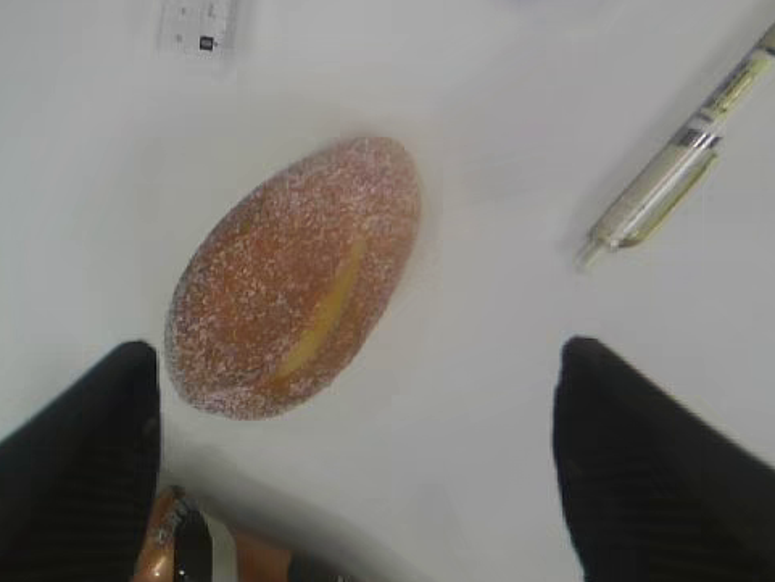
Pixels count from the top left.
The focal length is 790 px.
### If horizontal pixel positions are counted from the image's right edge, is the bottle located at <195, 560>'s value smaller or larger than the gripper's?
Larger

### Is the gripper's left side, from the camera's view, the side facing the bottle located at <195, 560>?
Yes

